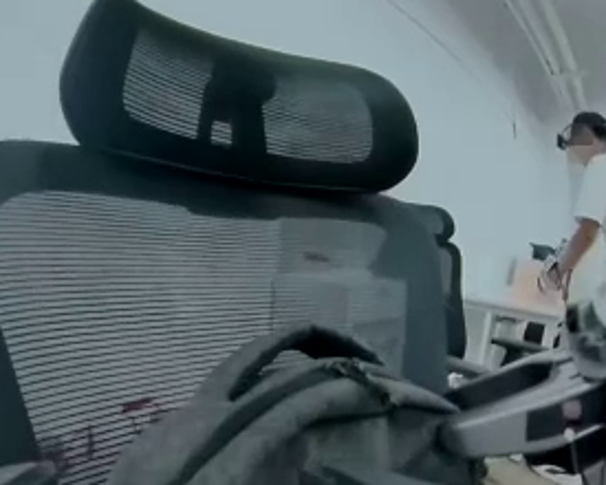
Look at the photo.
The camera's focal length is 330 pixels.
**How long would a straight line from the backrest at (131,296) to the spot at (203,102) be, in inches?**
approx. 6.9 inches

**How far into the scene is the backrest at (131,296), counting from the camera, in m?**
approx. 0.200 metres

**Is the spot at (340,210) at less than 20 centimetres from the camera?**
no

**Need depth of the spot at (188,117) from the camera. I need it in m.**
approx. 0.258 metres

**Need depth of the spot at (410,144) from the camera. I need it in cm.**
approx. 38.3 centimetres

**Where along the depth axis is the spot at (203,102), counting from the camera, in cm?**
approx. 27.3 centimetres

